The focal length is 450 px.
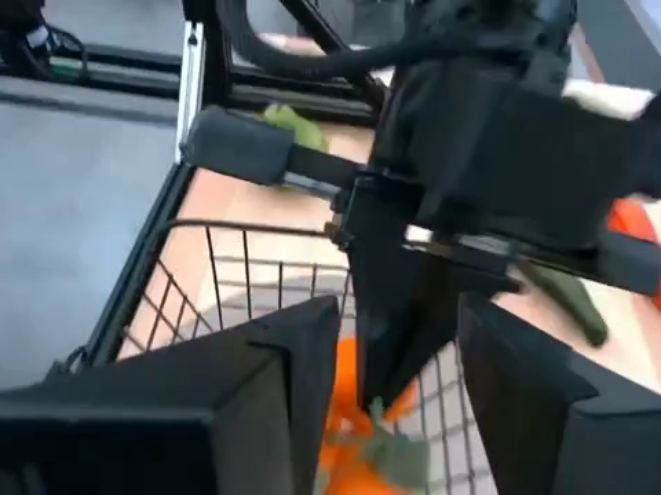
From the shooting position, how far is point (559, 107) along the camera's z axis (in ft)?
0.366

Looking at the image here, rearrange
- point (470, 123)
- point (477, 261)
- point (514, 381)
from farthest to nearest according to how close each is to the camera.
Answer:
point (477, 261) → point (470, 123) → point (514, 381)

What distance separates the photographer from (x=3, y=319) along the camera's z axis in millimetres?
1208

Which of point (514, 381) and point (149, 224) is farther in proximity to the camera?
point (149, 224)

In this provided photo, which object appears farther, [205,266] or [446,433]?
[205,266]

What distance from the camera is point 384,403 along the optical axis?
0.178 m

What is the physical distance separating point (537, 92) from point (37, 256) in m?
1.529

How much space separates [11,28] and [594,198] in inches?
26.42

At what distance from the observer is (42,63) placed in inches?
22.78

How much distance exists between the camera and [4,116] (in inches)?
66.69

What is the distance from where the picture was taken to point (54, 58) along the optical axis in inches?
23.40

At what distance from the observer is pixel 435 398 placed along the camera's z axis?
36.8 centimetres

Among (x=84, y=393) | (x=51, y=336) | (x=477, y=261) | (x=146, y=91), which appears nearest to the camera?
(x=84, y=393)

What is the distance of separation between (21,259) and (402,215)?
1.501 m

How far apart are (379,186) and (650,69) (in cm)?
240.6

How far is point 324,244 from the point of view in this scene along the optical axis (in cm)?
46.2

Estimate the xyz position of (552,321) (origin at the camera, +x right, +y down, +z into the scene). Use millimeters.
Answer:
(215, 71, 424)

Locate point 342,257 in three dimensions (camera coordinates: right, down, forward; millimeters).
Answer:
(12, 11, 454)

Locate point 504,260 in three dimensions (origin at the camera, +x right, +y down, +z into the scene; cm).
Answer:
(5.9, 0.4, 15.0)

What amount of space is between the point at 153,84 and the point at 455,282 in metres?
0.552

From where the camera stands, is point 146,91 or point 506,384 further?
point 146,91

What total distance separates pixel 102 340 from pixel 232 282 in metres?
0.118

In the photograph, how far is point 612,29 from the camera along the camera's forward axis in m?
2.164
